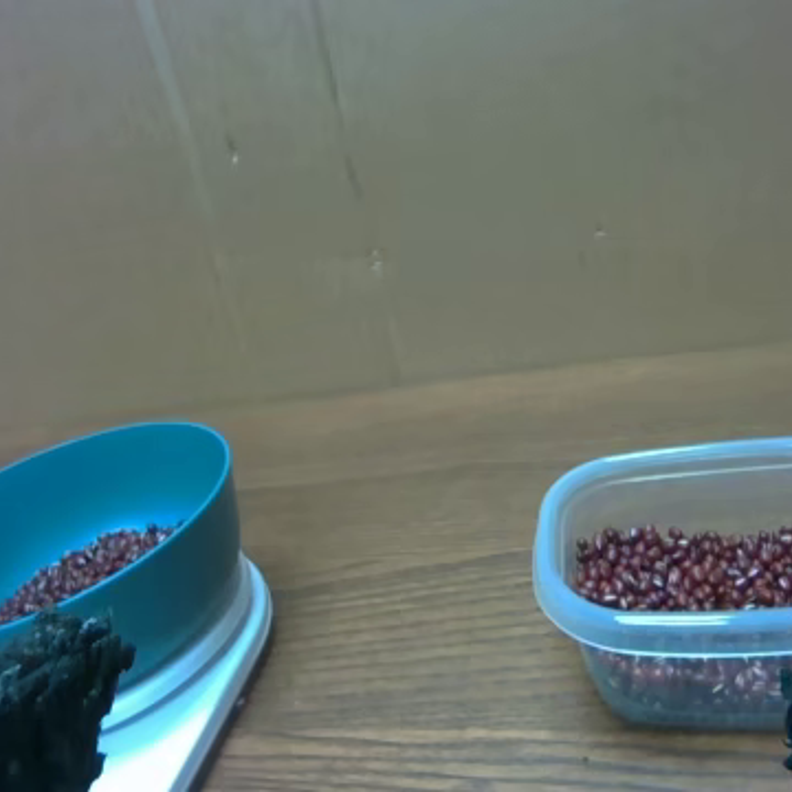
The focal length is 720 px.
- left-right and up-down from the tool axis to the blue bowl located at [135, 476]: Left 0.19 meters / down 0.14 meters
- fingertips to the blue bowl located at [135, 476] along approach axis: 0.28 meters
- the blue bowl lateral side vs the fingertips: Left
